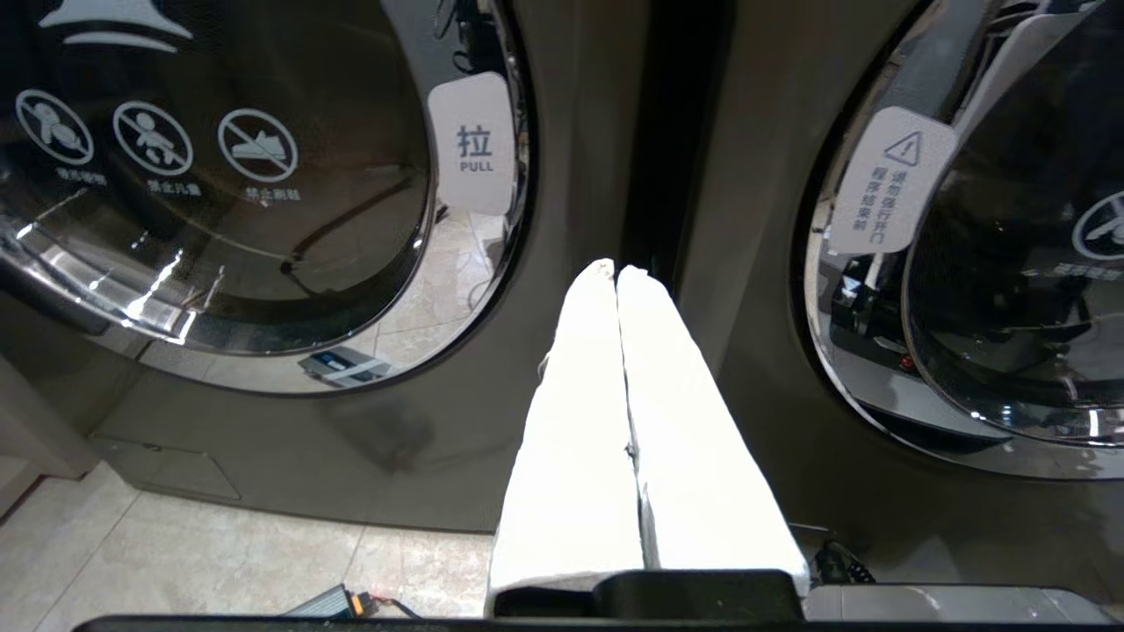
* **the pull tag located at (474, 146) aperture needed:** 5.3 centimeters
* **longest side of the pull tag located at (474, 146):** 9.4 centimeters
